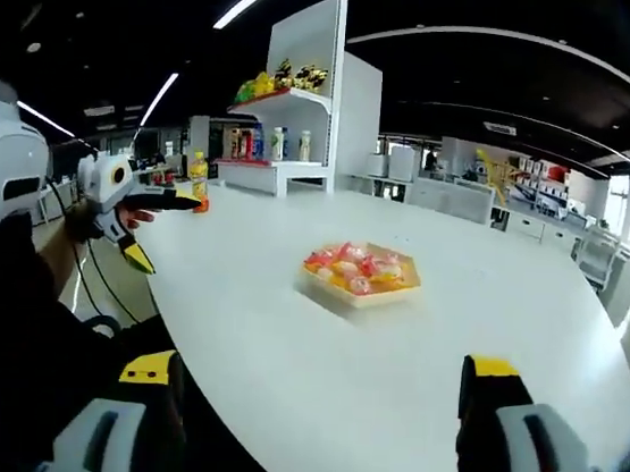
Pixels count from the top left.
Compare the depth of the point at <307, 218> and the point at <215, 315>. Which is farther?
The point at <307, 218> is further.

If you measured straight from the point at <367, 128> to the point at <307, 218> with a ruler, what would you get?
Roughly 2.932 m.

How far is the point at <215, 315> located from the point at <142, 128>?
roughly 7.589 m

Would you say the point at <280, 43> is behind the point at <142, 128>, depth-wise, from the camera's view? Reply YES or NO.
NO

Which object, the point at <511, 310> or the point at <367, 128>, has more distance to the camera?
Probably the point at <367, 128>.

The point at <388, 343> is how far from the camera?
Roughly 0.269 m.

